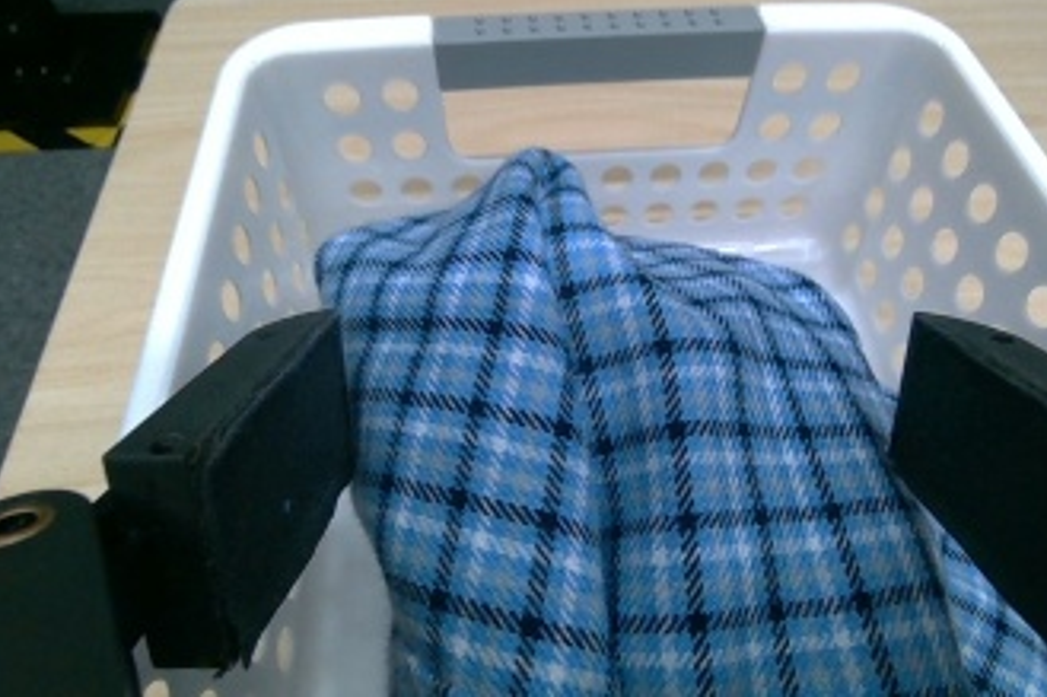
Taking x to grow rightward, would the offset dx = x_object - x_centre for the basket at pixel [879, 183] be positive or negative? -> Positive.
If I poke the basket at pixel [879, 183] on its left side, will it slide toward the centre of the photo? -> No.
